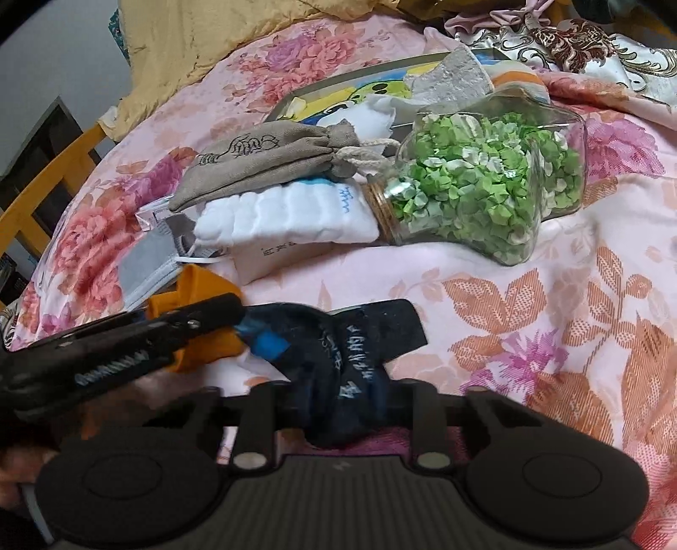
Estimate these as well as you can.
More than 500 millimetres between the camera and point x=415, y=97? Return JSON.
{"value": false}
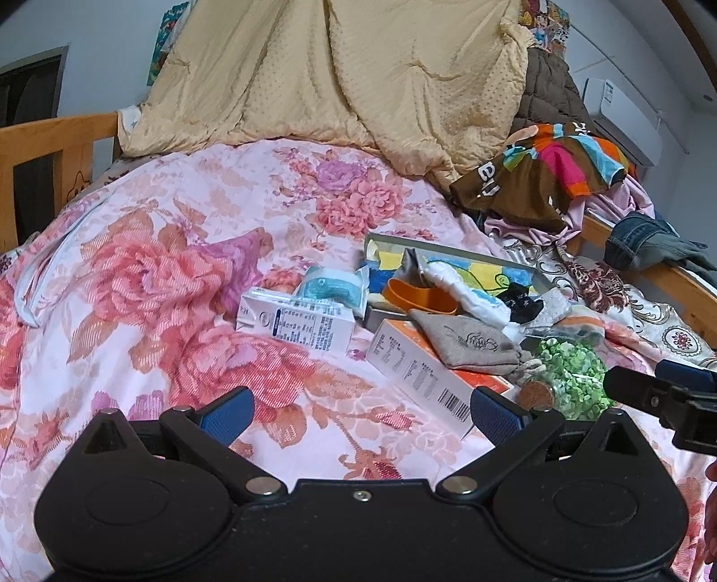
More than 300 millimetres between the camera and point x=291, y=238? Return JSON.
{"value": true}
